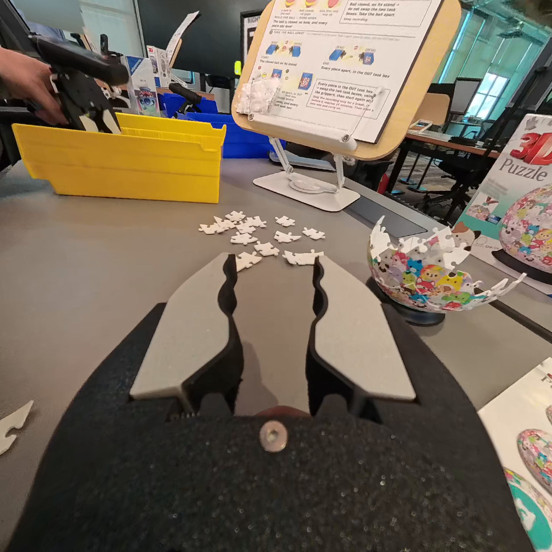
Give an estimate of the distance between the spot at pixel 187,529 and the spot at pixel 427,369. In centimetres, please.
6.7 centimetres.
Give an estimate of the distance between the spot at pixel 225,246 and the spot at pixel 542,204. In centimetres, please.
43.0 centimetres.
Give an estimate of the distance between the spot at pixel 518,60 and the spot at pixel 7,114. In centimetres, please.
821.5 centimetres.
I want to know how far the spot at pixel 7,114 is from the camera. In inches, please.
25.9 inches.
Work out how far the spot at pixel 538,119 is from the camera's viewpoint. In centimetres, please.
29.5 centimetres.
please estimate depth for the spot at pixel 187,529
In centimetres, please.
3.8 centimetres.
